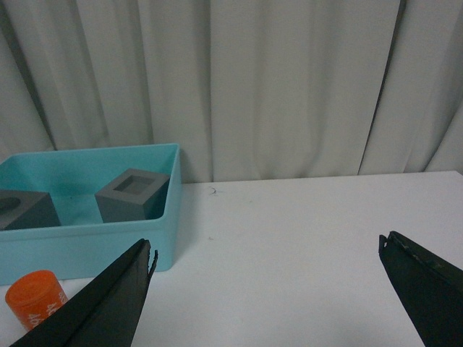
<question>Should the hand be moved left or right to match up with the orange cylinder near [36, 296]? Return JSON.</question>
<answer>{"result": "left"}</answer>
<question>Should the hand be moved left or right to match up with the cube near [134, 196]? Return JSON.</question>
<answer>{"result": "left"}</answer>
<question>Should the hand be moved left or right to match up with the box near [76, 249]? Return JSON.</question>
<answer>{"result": "left"}</answer>
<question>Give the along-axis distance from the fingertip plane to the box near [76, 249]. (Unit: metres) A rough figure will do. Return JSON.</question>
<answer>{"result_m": 0.20}</answer>
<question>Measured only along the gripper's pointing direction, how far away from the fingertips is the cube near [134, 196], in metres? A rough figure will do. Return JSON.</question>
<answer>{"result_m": 0.29}</answer>
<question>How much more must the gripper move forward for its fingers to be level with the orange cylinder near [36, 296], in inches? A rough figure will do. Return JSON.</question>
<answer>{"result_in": 4}</answer>
